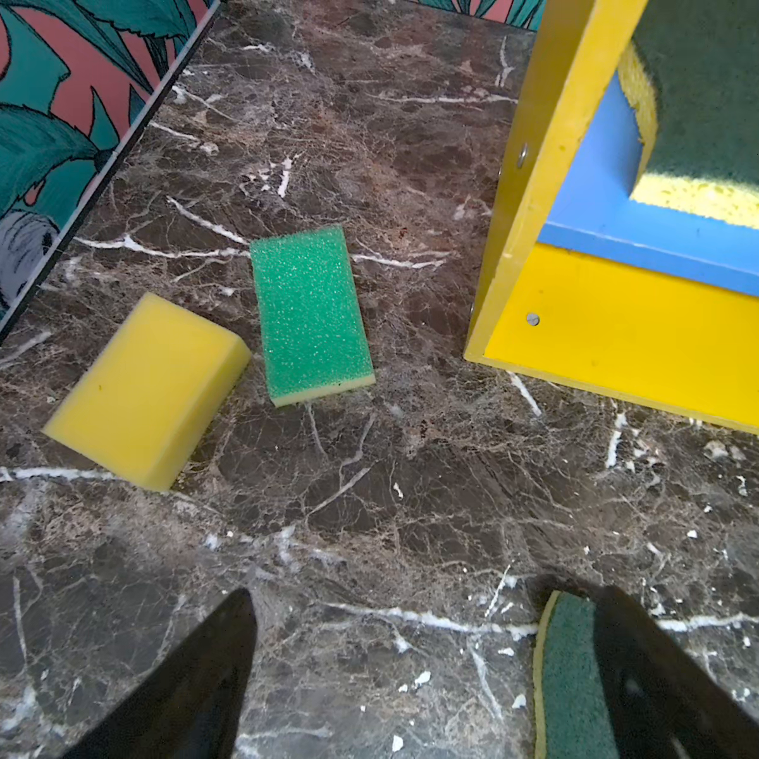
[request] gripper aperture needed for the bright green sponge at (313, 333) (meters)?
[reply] 0.066m
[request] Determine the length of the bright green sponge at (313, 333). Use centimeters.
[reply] 11.6cm
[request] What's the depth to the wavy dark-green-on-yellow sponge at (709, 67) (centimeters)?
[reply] 18.0cm
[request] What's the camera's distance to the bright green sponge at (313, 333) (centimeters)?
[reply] 28.8cm
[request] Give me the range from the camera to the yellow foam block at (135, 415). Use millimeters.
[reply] 252mm
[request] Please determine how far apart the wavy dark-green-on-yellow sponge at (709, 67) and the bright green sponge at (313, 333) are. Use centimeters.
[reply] 24.3cm
